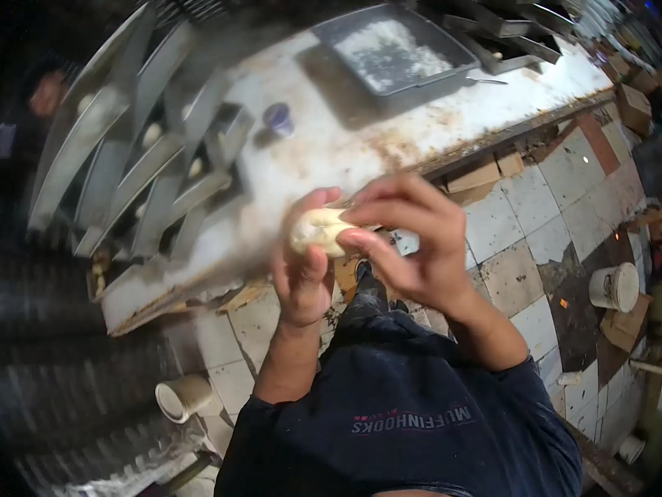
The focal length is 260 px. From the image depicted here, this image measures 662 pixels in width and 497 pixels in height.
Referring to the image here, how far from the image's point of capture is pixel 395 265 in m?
0.19

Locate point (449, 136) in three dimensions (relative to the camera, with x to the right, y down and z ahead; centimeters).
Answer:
(28.4, -26.9, 52.2)

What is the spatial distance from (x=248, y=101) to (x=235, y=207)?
34.5 centimetres

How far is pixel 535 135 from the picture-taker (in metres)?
0.95

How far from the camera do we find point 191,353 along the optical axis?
1506 mm

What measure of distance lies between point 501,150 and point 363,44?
631 mm

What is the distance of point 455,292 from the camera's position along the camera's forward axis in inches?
7.64

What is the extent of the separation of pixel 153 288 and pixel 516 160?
141.3 cm

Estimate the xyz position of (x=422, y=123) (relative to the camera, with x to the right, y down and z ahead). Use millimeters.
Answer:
(223, -307, 540)

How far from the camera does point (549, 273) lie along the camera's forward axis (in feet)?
3.70

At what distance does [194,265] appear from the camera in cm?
63.7

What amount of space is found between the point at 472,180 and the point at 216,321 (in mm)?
1618

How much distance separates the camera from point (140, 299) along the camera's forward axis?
686mm

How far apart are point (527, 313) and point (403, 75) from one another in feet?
4.89

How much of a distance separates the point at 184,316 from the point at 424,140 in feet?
5.84

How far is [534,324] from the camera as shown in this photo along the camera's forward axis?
3.758ft

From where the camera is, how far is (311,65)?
1.888 ft

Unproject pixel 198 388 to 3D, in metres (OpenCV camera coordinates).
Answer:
(-0.956, 1.009, 1.449)
